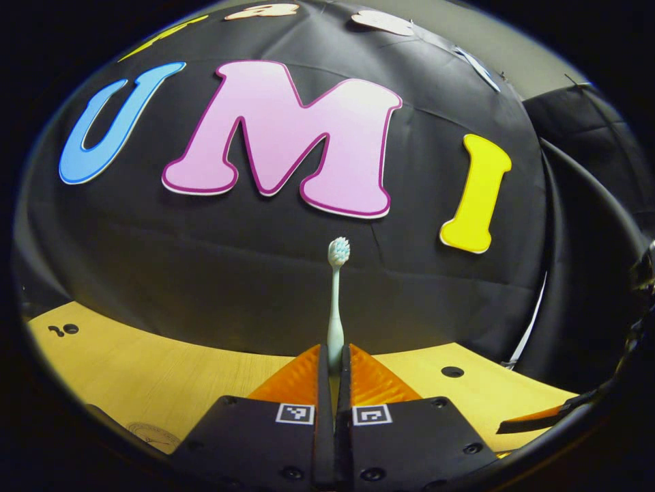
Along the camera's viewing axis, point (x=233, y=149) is 28.0cm out.
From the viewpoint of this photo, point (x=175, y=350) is 30.5cm away.
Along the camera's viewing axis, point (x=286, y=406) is 6.1cm out.
